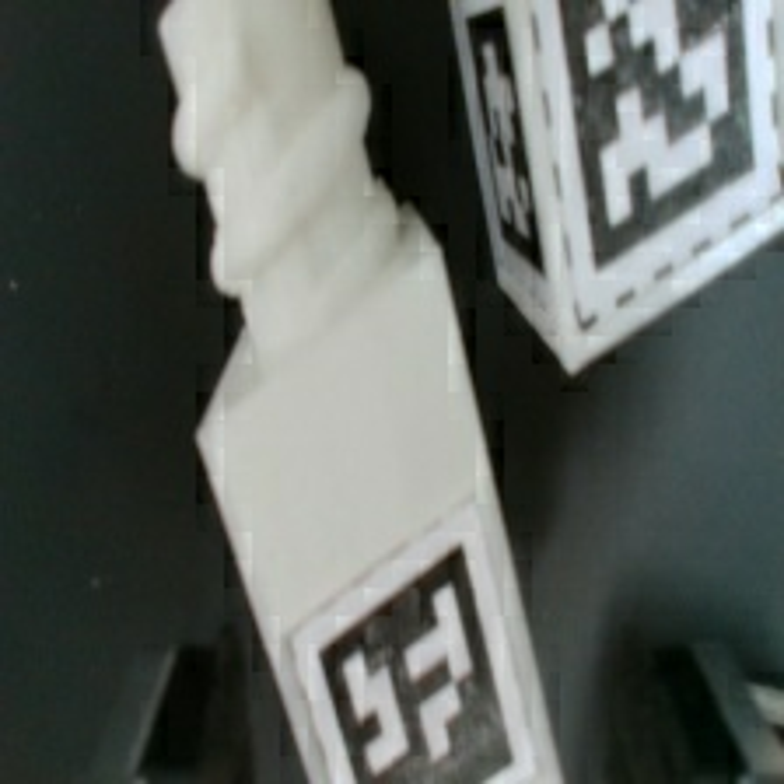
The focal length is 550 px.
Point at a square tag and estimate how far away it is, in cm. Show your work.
Position in the image: (411, 677)
Endpoints: (306, 688), (507, 642)
Apparent size = √((507 - 306)² + (688 - 642)²) = 206 px
Physical size ≈ 2.6 cm
Distance from the camera = focal length · physical size / apparent size = 550 · 2.6 / 206 = 6.9 cm
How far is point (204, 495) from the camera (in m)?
0.10
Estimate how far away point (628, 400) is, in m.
0.10
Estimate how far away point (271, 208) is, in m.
0.07
